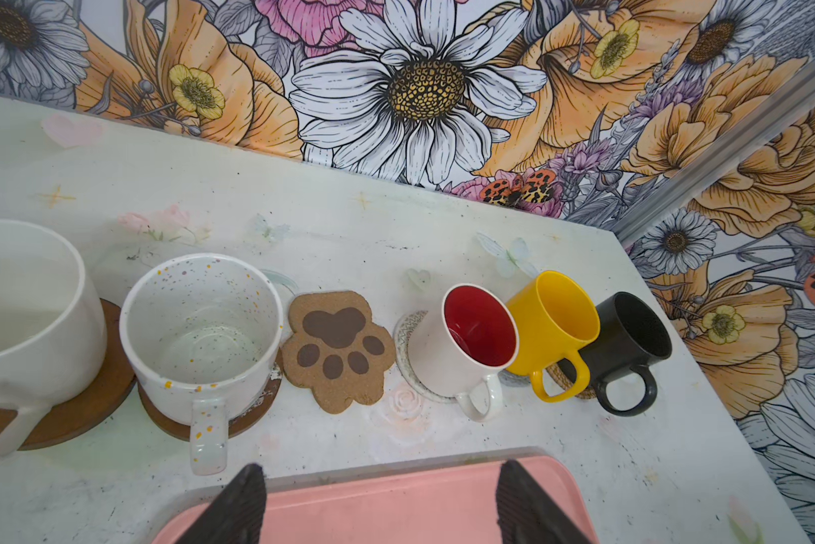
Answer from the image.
What forward distance along the gripper's pointing direction separates the fingertips from the paw coaster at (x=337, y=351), in inches? Digits only. 8.6
my fingertips and the speckled mug, less than 20 in apart? (yes/no) Yes
Left/right offset of the paw coaster with respect to the end effector, in inches? left 1.7
